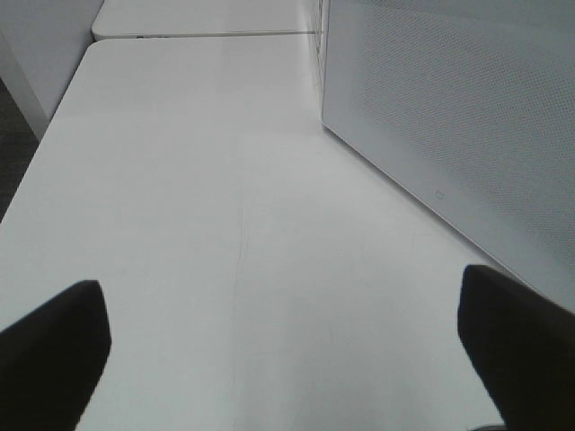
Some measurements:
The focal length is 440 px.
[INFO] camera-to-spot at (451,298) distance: 0.393 meters.
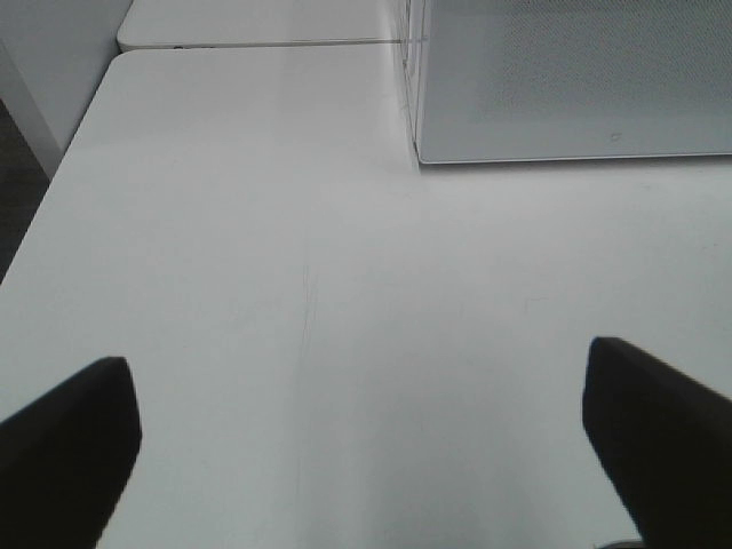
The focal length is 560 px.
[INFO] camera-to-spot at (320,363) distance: 0.405 meters.
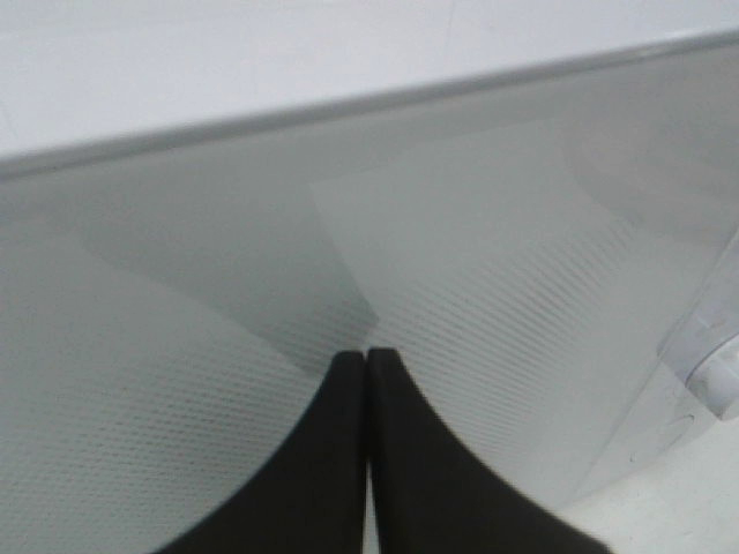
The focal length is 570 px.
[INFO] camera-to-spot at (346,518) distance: 0.066 meters.
